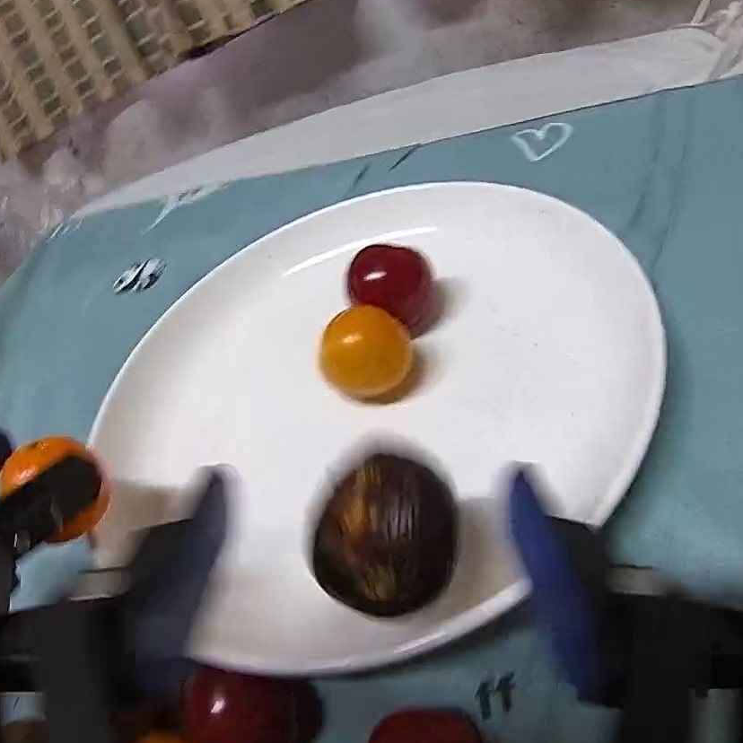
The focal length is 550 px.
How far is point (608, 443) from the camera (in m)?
0.16
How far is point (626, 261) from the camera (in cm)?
20.2
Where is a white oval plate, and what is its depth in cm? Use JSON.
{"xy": [541, 367], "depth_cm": 21.5}
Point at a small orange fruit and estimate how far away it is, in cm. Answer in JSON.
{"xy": [38, 456], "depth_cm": 15.8}
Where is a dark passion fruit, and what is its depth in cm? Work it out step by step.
Pixel: (387, 533)
Edge pixels: (320, 514), (455, 559)
Size in the image = sqrt((455 - 320)^2 + (559 - 514)^2) = 142 px
Real size: about 3.9 cm
Distance from the camera = focal length * real size / size in the image = 550 * 3.9 / 142 = 15.1 cm
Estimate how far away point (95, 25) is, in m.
0.81
